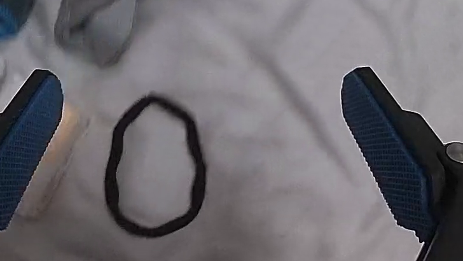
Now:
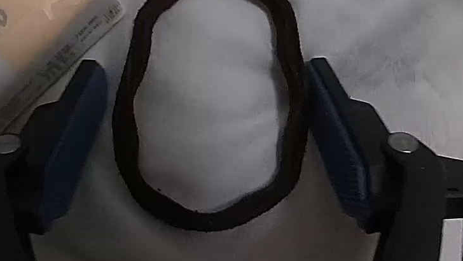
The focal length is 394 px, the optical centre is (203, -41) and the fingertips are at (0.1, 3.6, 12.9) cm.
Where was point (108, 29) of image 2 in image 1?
[97, 137]
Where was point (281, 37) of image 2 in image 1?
[191, 138]
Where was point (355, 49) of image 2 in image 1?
[232, 142]
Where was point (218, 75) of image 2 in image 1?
[159, 158]
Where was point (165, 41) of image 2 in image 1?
[130, 141]
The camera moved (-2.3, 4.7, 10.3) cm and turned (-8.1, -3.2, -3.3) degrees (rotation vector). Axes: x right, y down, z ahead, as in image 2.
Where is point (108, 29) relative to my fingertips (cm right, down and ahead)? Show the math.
Match in image 1: (97, 137)
Lens distortion: too large to triangulate
Estimated depth: about 11.6 cm
Right of the camera = (x - centre x) * depth / focal length = (108 - 203) * 11.6 / 394 = -2.8 cm
Down from the camera = (y - centre y) * depth / focal length = (29 - (-41)) * 11.6 / 394 = 2.1 cm
Offset = (right, down, depth) - fingertips = (-2.8, 2.1, 11.6) - (0.1, 3.6, 12.9) = (-2.9, -1.5, -1.3) cm
Between the fingers? maybe
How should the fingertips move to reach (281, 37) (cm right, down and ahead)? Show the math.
Match in image 1: (191, 138)
Lens distortion: too large to triangulate
Estimated depth: about 11.2 cm
Right of the camera = (x - centre x) * depth / focal length = (281 - 203) * 11.2 / 394 = 2.2 cm
Down from the camera = (y - centre y) * depth / focal length = (37 - (-41)) * 11.2 / 394 = 2.2 cm
Offset = (right, down, depth) - fingertips = (2.2, 2.2, 11.2) - (0.1, 3.6, 12.9) = (2.1, -1.4, -1.7) cm
Between the fingers? maybe
